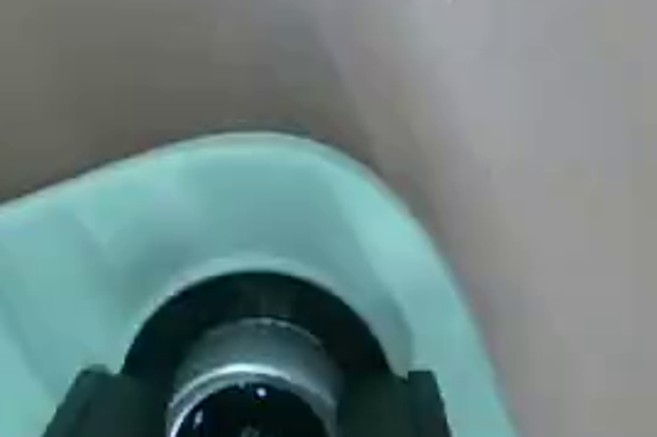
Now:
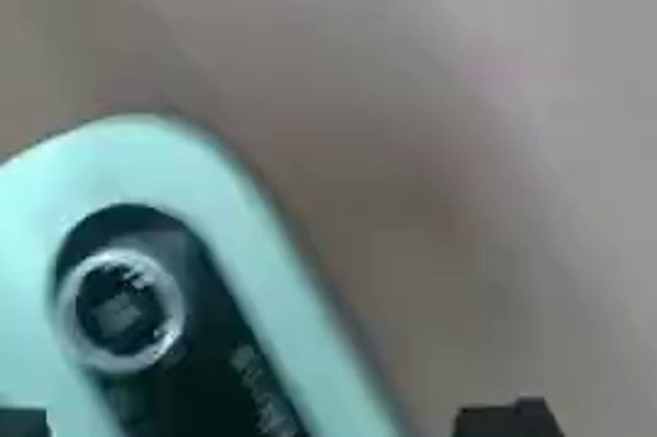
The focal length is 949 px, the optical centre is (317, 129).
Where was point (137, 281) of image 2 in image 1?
[289, 419]
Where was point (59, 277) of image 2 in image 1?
[145, 381]
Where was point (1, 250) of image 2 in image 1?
[39, 315]
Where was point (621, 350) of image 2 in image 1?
out of view
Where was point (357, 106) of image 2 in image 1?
[548, 152]
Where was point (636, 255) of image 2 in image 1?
out of view
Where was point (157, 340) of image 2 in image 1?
out of view
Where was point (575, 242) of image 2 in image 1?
out of view
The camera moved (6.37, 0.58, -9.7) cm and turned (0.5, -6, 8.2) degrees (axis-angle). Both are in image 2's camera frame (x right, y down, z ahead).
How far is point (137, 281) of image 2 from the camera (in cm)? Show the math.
In image 1: (289, 419)
Lens distortion: small
Without the rotation = (289, 419) rotated by (-0.5, 6, -8.2) degrees = (431, 423)
Shift in x = 431 - 137 = 294 px
Pixels from centre = 431 - 317 = 114 px
Depth = (focal length * move right - pixels from centre * move ahead) / shift = (949 * 6.37 - 114 * (-9.7)) / 294 = (6045.13 - (-1105.8)) / 294 = 7150.93 / 294 = 24.3 cm
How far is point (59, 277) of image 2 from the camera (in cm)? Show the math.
In image 1: (145, 381)
Lens distortion: small
Without the rotation = (145, 381) rotated by (-0.5, 6, -8.2) degrees = (283, 402)
Shift in x = 283 - 59 = 224 px
Pixels from centre = 283 - 317 = -34 px
Depth = (focal length * move right - pixels from centre * move ahead) / shift = (949 * 6.37 - (-34) * (-9.7)) / 224 = (6045.13 - 329.8) / 224 = 5715.33 / 224 = 25.5 cm
